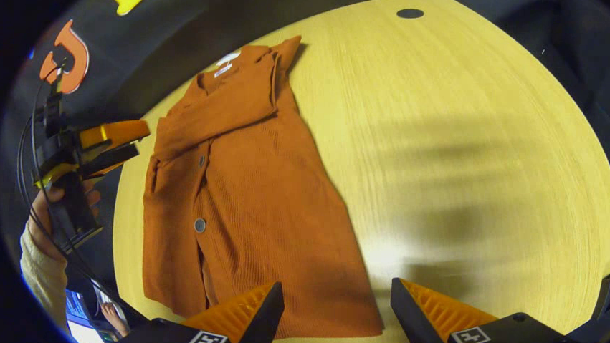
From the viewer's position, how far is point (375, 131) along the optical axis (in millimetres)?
257

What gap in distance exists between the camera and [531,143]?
0.16 meters

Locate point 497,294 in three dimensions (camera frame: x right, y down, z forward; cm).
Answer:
(17.3, 13.0, 12.7)

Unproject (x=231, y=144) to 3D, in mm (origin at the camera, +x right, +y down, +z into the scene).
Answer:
(-117, -49, 352)

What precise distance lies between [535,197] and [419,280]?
15.3cm

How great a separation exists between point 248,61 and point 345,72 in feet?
0.80

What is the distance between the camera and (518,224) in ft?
0.47

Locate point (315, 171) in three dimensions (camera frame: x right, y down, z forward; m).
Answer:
(0.011, 0.000, 0.264)

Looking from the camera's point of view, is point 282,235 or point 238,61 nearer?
point 282,235

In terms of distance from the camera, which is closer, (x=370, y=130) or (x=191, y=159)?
(x=370, y=130)

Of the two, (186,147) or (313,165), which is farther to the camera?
(186,147)

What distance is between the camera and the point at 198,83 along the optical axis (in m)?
0.53

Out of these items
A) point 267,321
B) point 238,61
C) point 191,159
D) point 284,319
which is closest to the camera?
point 267,321

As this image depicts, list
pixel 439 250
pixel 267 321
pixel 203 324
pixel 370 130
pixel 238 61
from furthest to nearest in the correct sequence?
pixel 238 61 → pixel 370 130 → pixel 439 250 → pixel 267 321 → pixel 203 324

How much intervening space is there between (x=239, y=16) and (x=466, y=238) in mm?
642

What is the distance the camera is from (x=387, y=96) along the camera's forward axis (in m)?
0.27

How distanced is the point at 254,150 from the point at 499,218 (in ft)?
1.04

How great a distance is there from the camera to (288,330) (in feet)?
0.65

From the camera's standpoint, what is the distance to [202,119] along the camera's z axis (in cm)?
41.7

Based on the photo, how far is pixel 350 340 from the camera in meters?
0.18

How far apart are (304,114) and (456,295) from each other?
0.31 metres

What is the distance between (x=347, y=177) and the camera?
25.1 cm

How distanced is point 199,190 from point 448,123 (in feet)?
1.17
